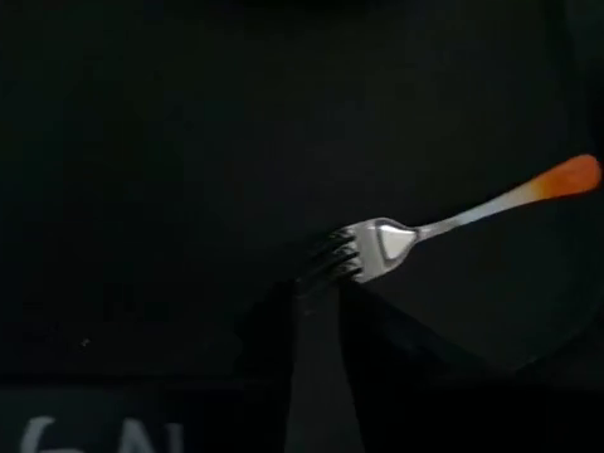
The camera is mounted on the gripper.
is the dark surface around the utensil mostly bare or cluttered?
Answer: it's mostly bare.
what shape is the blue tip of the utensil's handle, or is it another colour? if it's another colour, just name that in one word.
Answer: orange
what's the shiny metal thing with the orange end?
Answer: it's a fork.
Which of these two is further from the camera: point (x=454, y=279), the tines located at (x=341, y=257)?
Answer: Point (x=454, y=279).
